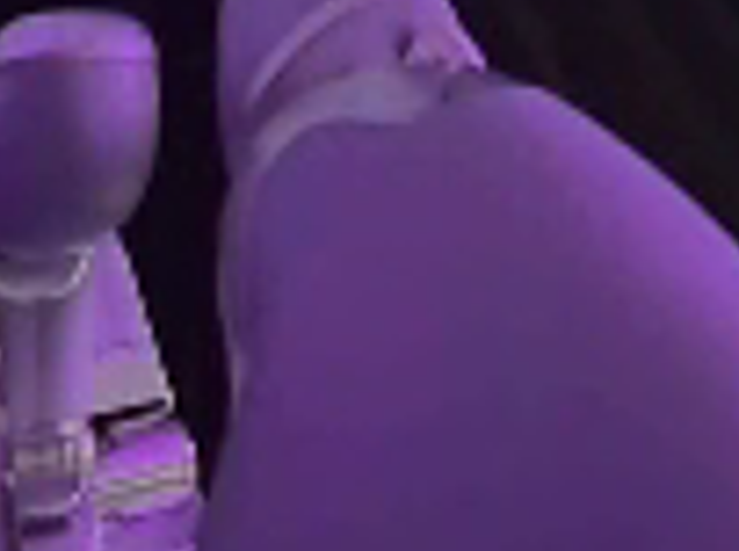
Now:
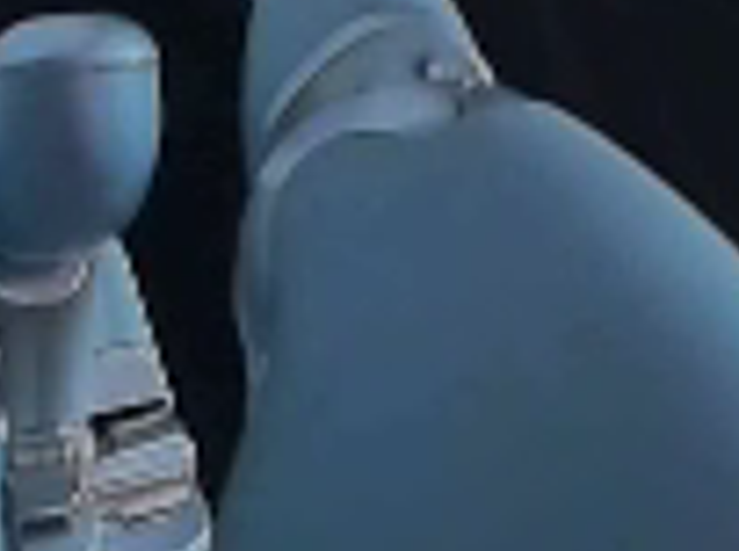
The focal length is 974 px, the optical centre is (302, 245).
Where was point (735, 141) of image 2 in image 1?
[700, 122]
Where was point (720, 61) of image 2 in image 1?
[689, 42]
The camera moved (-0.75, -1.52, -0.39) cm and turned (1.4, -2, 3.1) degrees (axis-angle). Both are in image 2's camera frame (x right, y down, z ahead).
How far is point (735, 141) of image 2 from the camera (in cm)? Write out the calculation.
Same point in image 1: (700, 122)
Lens distortion: too large to triangulate
Depth ≈ 94.7 cm
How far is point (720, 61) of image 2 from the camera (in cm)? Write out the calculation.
Same point in image 1: (689, 42)
Lens distortion: too large to triangulate
Depth ≈ 96.8 cm
